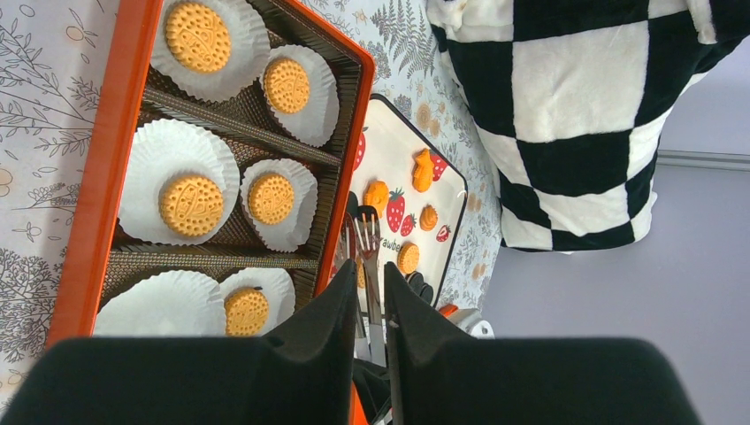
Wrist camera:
Prompt: Taking rightward in the camera view as positive, is the sideways position of the round cookie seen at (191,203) minus that of the gripper positive or negative?
Response: negative

Prompt: Which vertical line of a 3x3 composition grid lies farther from the round cookie: left or right?
Response: right

